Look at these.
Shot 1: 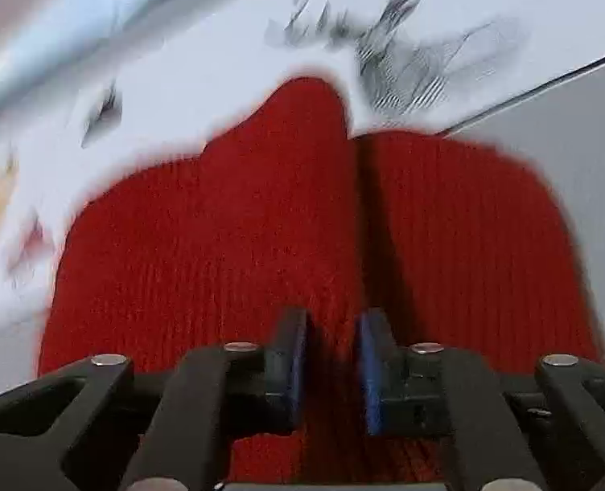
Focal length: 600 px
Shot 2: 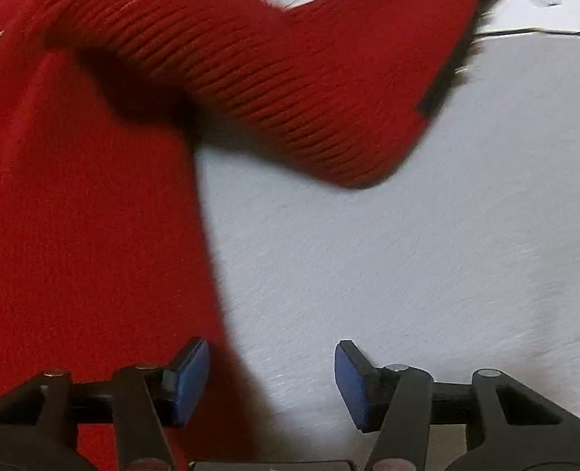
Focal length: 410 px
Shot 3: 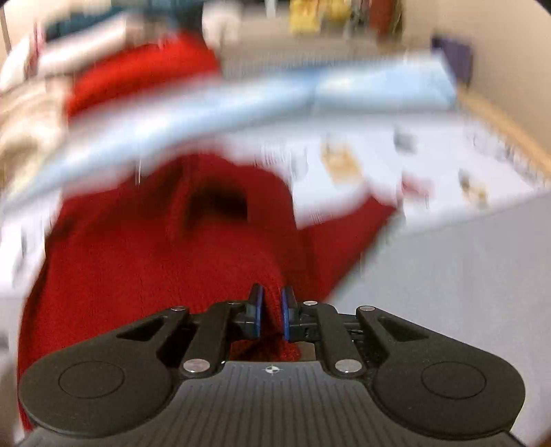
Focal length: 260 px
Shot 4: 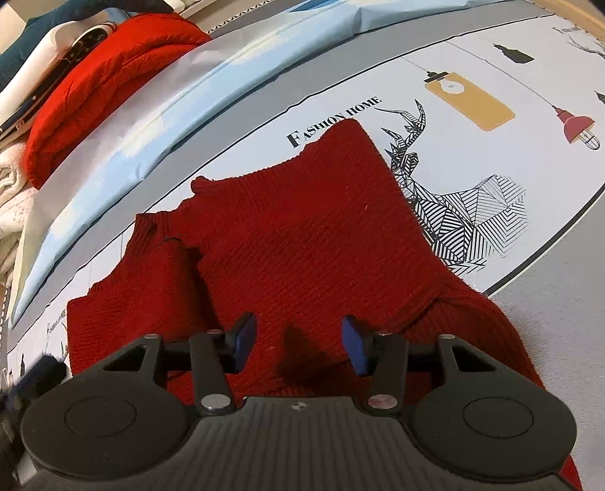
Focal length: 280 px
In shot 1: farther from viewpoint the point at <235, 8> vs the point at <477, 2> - the point at <235, 8>
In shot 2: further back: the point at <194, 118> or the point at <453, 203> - the point at <194, 118>
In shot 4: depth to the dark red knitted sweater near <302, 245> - 227 mm
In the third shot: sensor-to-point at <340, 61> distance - 1121 mm
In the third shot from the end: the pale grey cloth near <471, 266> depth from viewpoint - 193 mm
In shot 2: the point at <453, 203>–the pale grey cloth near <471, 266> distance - 36 mm
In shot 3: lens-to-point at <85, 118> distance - 669 mm
